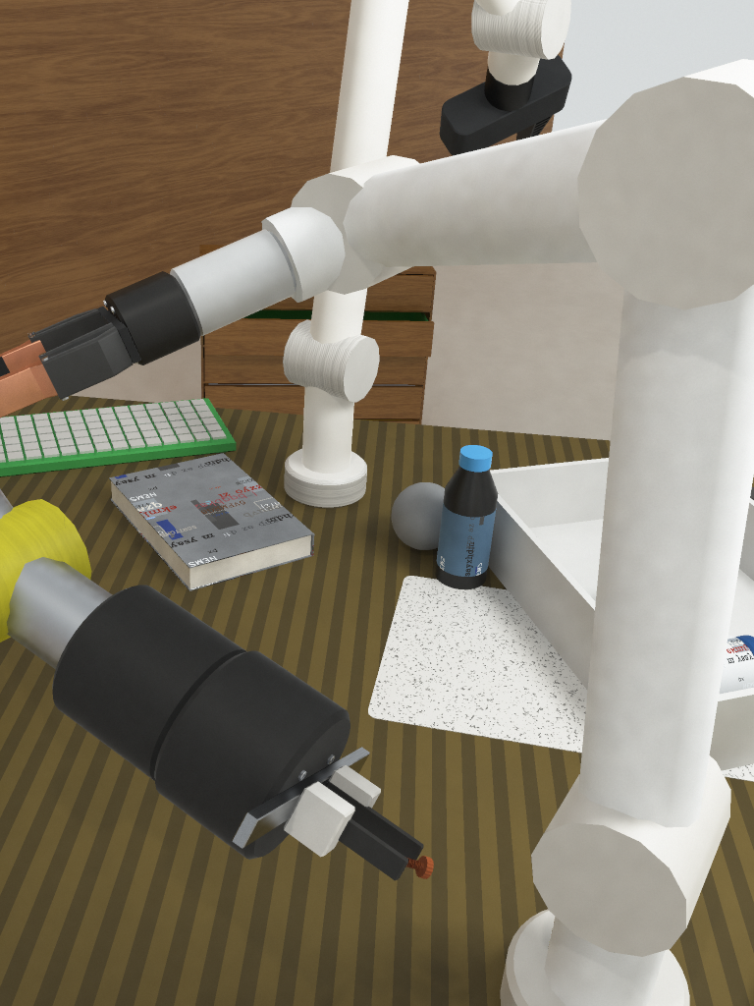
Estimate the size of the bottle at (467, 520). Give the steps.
True size ≈ 14.2 cm
Edges: (459, 589), (477, 445)
Apparent size = √((477 - 459)² + (589 - 445)²) = 145 px
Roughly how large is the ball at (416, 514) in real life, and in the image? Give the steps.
True size ≈ 6.6 cm
Edges: (412, 547), (420, 482)
Apparent size = √((420 - 412)² + (547 - 482)²) = 65 px
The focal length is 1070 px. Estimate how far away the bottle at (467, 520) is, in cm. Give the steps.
Distance = focal length × true size / apparent size = 1070 × 14.2 / 145 = 104.8 cm
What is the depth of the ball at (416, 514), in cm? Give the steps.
Distance = focal length × true size / apparent size = 1070 × 6.6 / 65 = 108.6 cm
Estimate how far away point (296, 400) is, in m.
2.846
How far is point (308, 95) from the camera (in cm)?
392.3
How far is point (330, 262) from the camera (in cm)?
73.2
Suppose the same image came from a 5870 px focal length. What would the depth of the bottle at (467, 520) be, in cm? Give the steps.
Distance = focal length × true size / apparent size = 5870 × 14.2 / 145 = 574.9 cm
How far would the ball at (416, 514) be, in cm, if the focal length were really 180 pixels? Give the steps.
Distance = focal length × true size / apparent size = 180 × 6.6 / 65 = 18.3 cm
